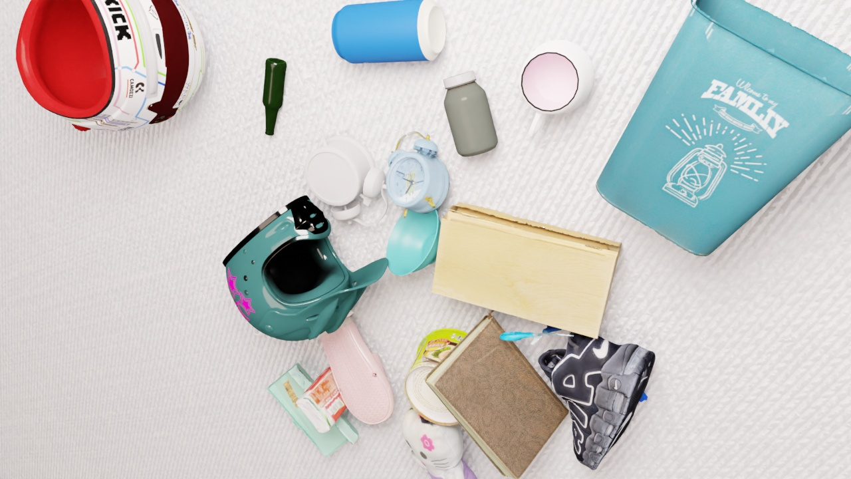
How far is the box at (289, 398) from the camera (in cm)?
118.1
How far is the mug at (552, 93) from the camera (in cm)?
77.1
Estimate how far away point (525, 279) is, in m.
0.832
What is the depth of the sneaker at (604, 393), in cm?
90.9
